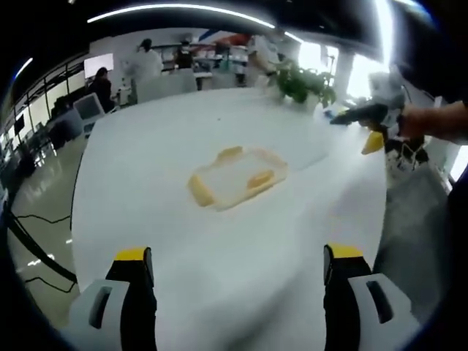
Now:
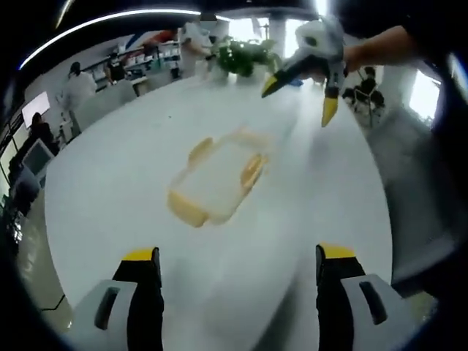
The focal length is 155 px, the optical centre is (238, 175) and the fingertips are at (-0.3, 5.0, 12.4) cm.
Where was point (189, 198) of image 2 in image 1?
[206, 185]
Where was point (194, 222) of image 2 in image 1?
[201, 202]
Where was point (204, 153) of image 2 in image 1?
[232, 156]
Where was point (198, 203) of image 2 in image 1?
[211, 190]
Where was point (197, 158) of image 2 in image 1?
[224, 158]
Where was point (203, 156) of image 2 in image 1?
[230, 158]
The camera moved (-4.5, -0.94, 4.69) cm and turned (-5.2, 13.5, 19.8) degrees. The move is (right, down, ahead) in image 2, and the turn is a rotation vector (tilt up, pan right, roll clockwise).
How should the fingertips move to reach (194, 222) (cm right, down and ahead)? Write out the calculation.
Match in image 1: (201, 202)
Lens distortion: too large to triangulate
Depth by eye ≈ 18.4 cm
Right of the camera ≈ -5.5 cm
Down from the camera ≈ 6.0 cm
From the fingertips = (right, down, depth) - fingertips = (-5.5, 6.0, 18.4) - (-0.3, 5.0, 12.4) = (-5.2, 1.0, 6.0) cm
Between the fingers? no
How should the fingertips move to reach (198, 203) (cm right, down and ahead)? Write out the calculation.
Match in image 1: (211, 190)
Lens distortion: small
Corrected for the turn = (211, 190) rotated by (5.2, -13.5, -19.8) degrees = (177, 192)
Shift in x = 177 - 198 = -21 px
Pixels from centre = 177 - 238 = -61 px
Depth = (focal length × move right - pixels from centre × move ahead) / shift = (155 × (-4.5) - (-61) × 4.69) / (-21) = (-697.5 - (-286.09)) / (-21) = -411.41 / (-21) = 19.6 cm
Right of the camera ≈ -5.3 cm
Down from the camera ≈ 3.7 cm
From the fingertips = (right, down, depth) - fingertips = (-5.3, 3.7, 19.6) - (-0.3, 5.0, 12.4) = (-5.0, -1.3, 7.2) cm
Between the fingers? no
